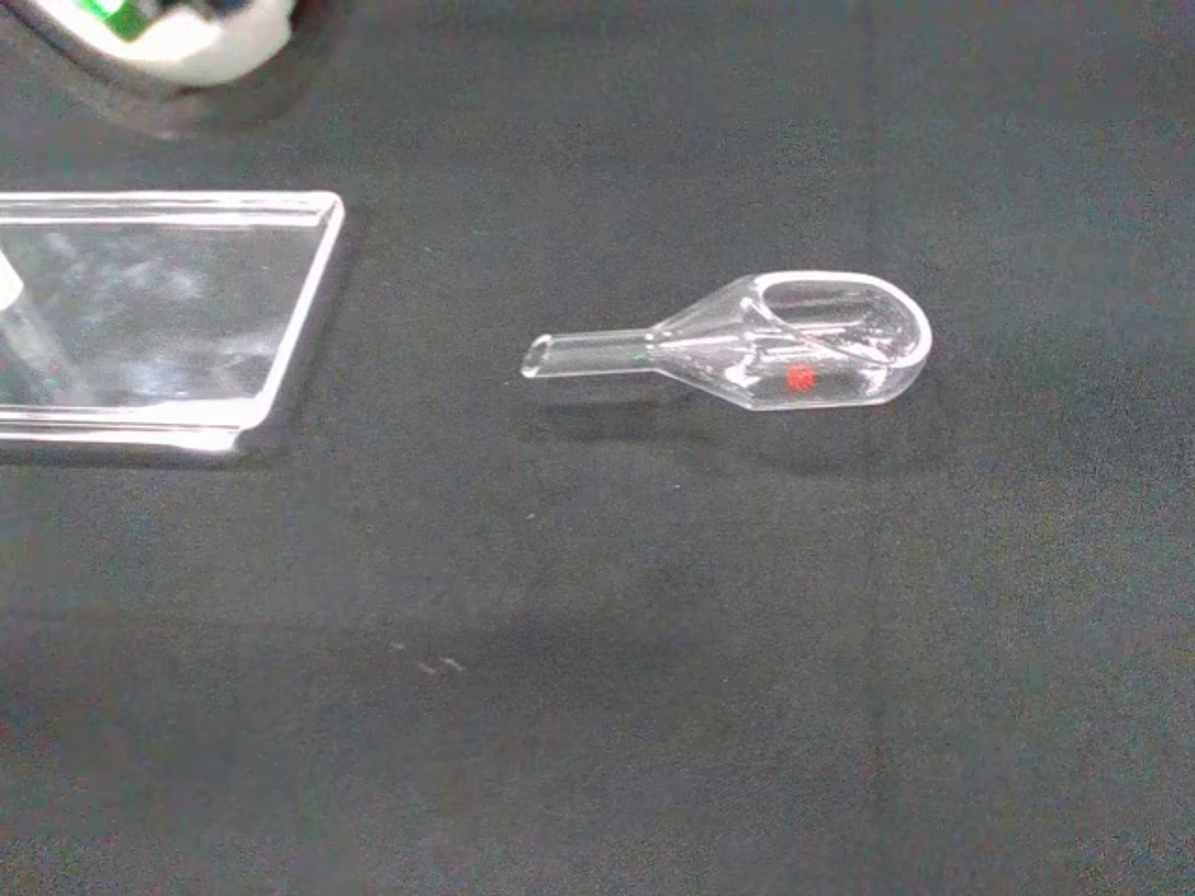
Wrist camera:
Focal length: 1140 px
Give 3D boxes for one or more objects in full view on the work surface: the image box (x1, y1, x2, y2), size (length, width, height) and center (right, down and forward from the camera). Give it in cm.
- clear glass funnel: [523, 273, 932, 411], [10.7, 2.7, 2.8], [3.4, -2.7, 30.7] cm

